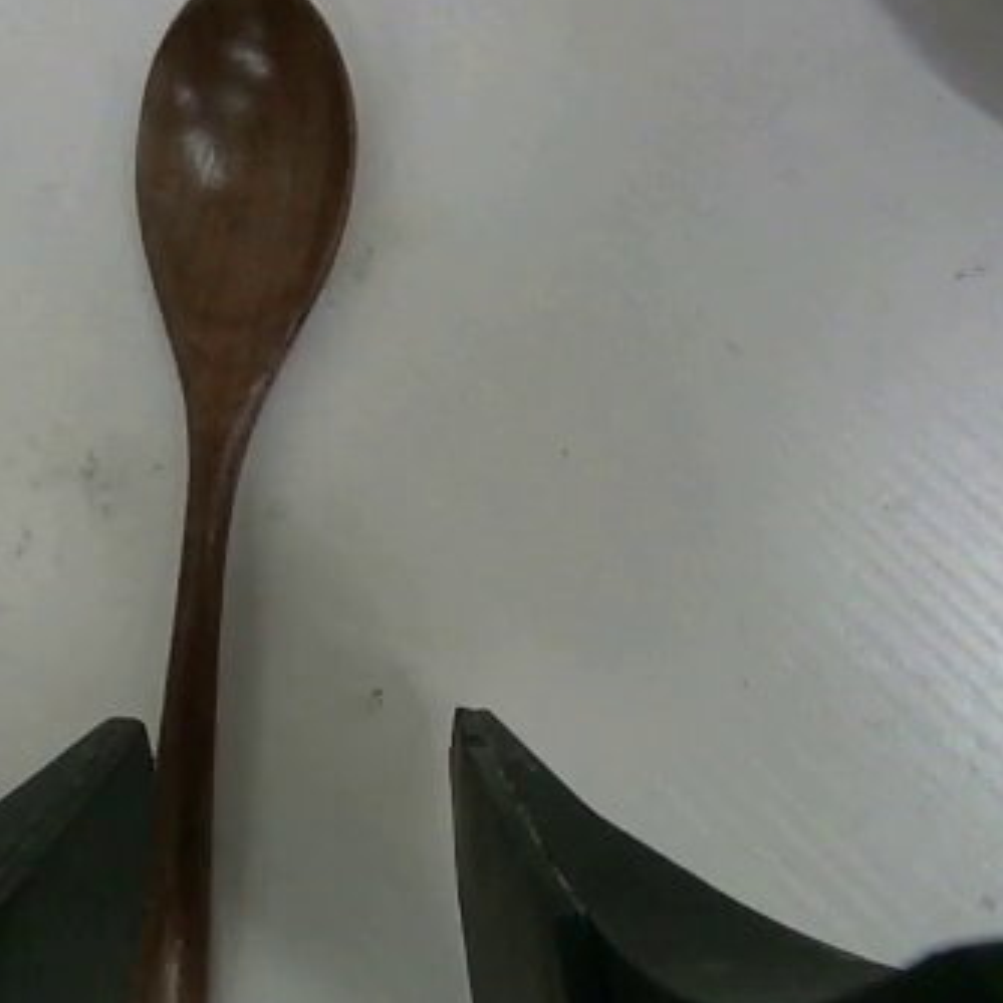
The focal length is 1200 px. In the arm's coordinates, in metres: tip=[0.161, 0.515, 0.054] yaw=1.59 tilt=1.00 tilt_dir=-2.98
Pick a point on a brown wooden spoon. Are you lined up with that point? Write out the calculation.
Brown wooden spoon: at (245, 158)
Spot straight below the gripper: (341, 738)
Gap right in the image ≈ -0.007 m
Gap up in the image ≈ 0.079 m
Image right, in the arm's axes = (cos(yaw), sin(yaw)) = (cos(1.59), sin(1.59)) = (-0.019, 1.000)
Image up, in the arm's axes = (-sin(yaw), cos(yaw)) = (-1.000, -0.019)
Move = gap right × image right + gap up × image up = -0.007 × (-0.019, 1.000) + 0.079 × (-1.000, -0.019) = (-0.079, -0.009) m
Goal = tip + move = (0.161, 0.515) + (-0.079, -0.009) = (0.082, 0.506) m
Distance to move = √((-0.079)² + (-0.009)²) = 0.080 m
Lined up (within 0.02 m)? 0.080 ≥ 0.02, so no
